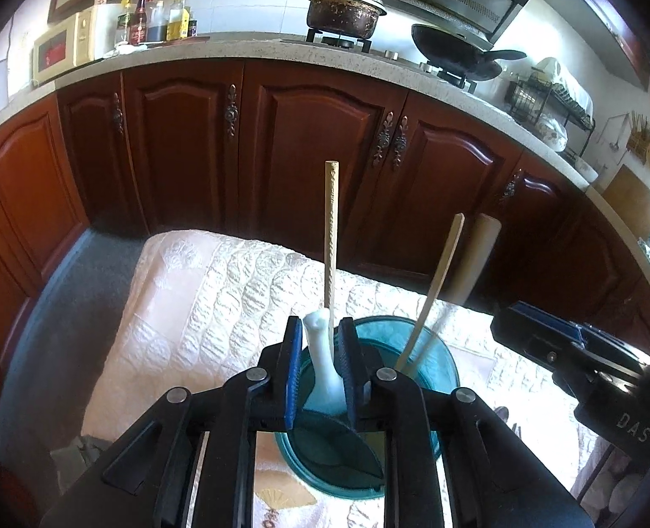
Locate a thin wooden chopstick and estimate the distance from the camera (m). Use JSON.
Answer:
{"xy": [436, 284], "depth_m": 0.151}

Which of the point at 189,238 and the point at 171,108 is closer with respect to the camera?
the point at 189,238

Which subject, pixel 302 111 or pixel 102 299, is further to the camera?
pixel 102 299

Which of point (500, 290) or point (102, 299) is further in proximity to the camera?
point (500, 290)

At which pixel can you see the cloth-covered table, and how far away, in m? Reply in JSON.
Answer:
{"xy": [216, 305], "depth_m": 0.261}

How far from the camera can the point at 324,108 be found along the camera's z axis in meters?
0.56

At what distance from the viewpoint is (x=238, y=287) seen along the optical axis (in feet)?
0.90

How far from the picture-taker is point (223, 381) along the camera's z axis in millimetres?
228

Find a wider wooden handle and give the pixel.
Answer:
(478, 262)

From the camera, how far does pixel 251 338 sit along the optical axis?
259mm

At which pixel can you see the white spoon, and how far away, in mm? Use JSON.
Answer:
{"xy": [324, 368], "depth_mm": 151}

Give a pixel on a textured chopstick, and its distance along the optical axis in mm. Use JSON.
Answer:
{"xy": [331, 241], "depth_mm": 125}

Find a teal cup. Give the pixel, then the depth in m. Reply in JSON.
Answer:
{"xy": [449, 368], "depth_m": 0.152}

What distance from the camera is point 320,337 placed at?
0.13 m

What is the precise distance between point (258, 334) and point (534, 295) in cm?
109.9

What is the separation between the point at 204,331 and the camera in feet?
0.81

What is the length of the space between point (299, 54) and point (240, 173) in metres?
0.38

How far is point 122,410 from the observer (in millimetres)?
175

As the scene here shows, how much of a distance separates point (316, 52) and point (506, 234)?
2.746ft

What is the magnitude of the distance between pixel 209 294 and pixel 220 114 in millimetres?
537

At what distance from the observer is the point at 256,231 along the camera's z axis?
33.67 inches

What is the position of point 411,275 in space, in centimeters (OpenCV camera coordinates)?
(33.3, 4.4, 96.2)

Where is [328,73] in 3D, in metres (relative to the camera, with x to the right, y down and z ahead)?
(0.012, -0.439, 0.485)
